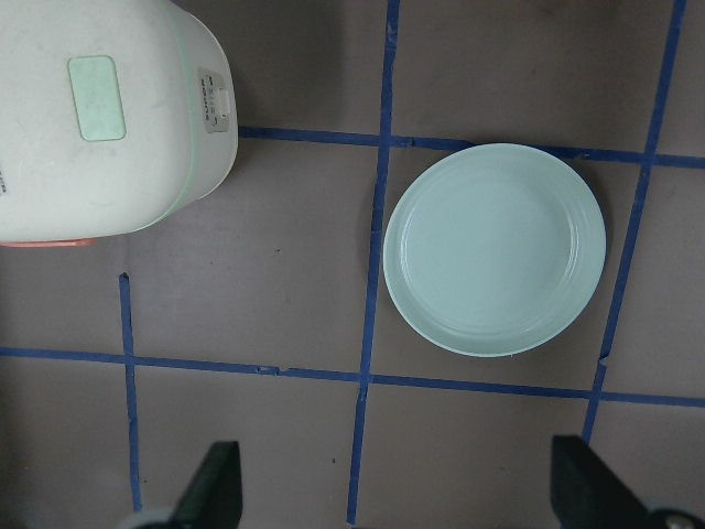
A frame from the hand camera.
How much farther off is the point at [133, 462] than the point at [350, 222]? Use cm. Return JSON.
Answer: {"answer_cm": 8.4}
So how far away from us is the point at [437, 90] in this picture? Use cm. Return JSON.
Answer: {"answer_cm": 45.3}
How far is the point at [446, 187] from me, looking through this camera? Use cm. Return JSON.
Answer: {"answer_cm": 46.3}
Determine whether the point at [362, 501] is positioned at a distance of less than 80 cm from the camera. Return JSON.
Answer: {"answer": true}
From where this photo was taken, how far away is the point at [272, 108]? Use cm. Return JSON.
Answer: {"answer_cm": 46.1}
